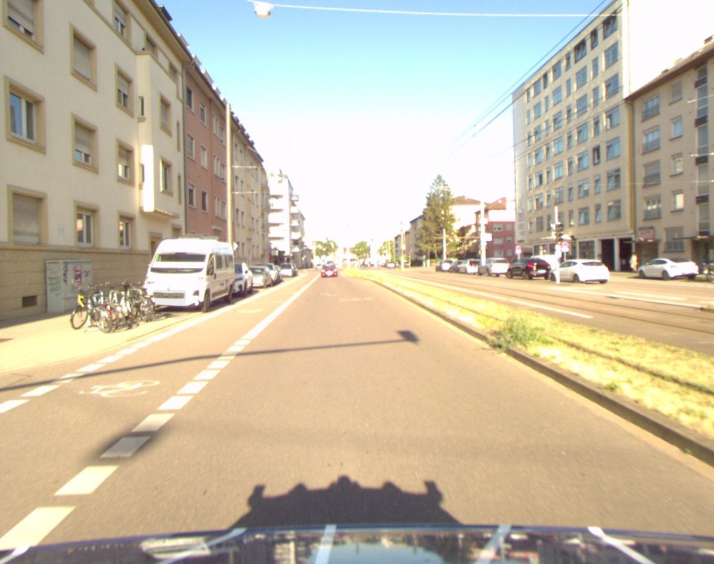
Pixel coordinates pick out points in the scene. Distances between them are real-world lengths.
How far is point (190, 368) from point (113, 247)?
565 inches

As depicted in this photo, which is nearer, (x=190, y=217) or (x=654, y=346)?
(x=654, y=346)

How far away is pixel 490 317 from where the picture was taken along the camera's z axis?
46.7 ft

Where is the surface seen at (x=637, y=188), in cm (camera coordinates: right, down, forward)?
(2384, -806, 4509)

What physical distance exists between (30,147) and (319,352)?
454 inches

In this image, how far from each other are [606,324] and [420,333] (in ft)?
14.9

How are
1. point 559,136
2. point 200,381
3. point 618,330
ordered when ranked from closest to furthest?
point 200,381
point 618,330
point 559,136

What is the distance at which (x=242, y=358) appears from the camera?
899cm

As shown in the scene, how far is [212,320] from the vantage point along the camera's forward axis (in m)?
15.3

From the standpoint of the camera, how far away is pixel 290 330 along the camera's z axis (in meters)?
12.4

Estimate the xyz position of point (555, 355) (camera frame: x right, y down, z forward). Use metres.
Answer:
(3.24, 1.19, 8.67)

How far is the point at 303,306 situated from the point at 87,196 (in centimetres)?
886

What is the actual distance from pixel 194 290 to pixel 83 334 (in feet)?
14.2

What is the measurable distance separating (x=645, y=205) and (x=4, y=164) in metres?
45.7

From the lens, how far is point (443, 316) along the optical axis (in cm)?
1373

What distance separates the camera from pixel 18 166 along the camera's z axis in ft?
46.4

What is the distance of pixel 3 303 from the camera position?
44.3 feet

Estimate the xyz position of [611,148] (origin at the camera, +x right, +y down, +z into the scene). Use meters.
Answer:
(23.55, -12.41, 48.83)

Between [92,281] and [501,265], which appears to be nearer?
[92,281]

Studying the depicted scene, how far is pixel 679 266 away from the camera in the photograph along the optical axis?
33348 mm

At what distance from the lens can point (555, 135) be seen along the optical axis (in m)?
60.0

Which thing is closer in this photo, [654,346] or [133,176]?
[654,346]

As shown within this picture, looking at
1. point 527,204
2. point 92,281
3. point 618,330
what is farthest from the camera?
point 527,204
